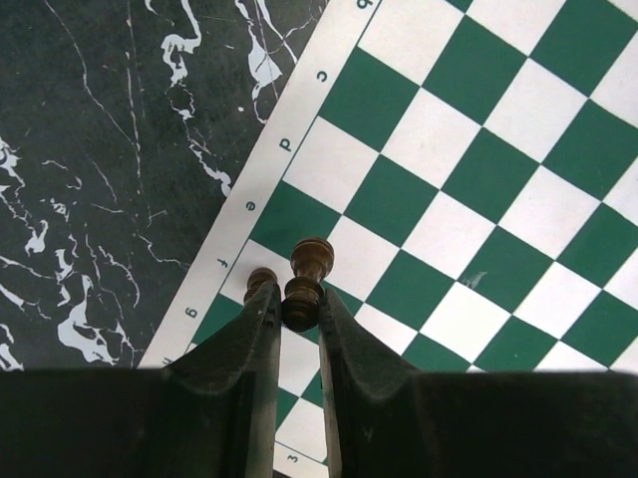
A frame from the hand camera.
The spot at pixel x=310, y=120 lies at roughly 215 millimetres from the camera.
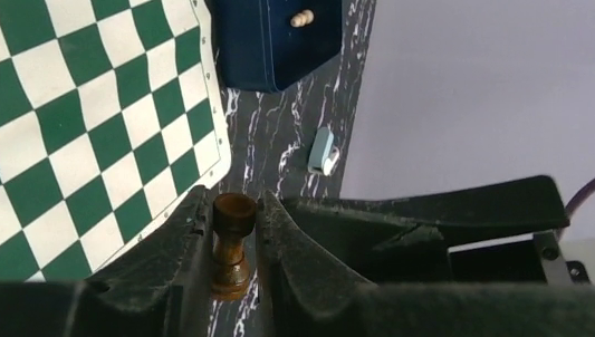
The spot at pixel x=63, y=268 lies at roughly 349 millimetres from the camera.
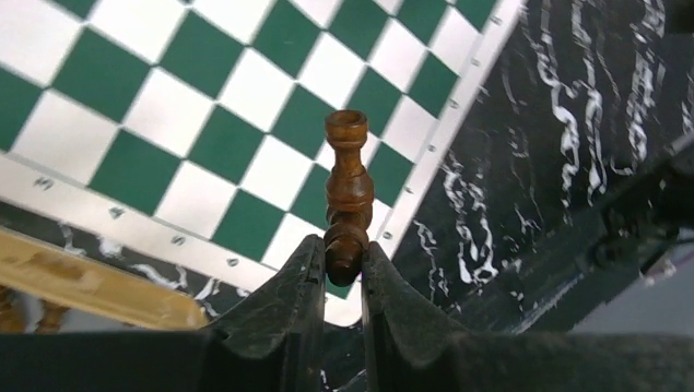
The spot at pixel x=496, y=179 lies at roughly 396 millimetres from the camera.
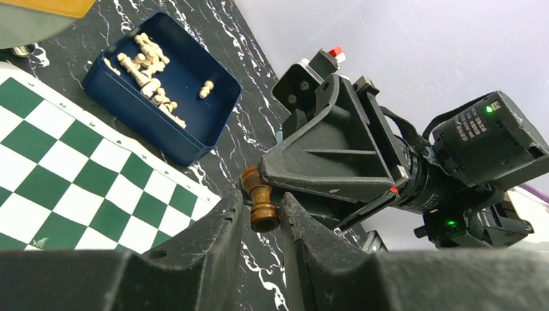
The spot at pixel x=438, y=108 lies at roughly 668 millimetres from the camera.
